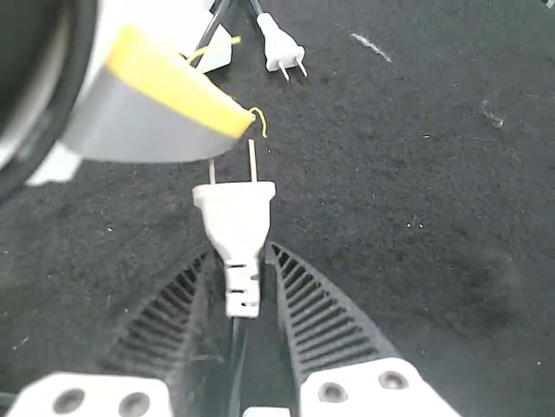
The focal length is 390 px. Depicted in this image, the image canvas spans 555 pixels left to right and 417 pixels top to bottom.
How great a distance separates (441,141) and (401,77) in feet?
0.174

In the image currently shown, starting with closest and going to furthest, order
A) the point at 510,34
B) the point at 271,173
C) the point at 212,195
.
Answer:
1. the point at 212,195
2. the point at 271,173
3. the point at 510,34

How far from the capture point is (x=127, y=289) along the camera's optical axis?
17.7 cm

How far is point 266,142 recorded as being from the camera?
8.79 inches

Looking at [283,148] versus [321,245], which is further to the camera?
[283,148]

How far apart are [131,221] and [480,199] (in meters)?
0.190

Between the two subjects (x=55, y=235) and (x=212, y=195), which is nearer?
(x=212, y=195)

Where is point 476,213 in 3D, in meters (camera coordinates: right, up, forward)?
(0.114, -0.006, 0.220)

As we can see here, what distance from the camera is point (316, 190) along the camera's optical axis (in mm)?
213

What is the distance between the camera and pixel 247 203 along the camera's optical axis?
4.45 inches

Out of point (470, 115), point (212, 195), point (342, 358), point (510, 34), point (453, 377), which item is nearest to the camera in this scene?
point (342, 358)

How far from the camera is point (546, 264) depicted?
0.693 feet

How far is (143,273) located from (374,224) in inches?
4.64

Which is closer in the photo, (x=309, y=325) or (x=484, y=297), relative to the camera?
(x=309, y=325)

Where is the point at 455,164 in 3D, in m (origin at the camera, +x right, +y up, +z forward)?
(0.109, 0.023, 0.235)

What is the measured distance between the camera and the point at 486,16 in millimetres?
309

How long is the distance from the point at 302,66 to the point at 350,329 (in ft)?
0.652

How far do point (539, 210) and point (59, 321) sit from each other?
10.04 inches

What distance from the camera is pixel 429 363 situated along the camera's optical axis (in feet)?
0.586

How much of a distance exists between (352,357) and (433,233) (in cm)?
14.7

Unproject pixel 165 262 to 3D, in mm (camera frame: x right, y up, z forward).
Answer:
(-50, -28, 184)

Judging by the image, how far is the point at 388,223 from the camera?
0.688 feet

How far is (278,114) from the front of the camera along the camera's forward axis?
0.767ft
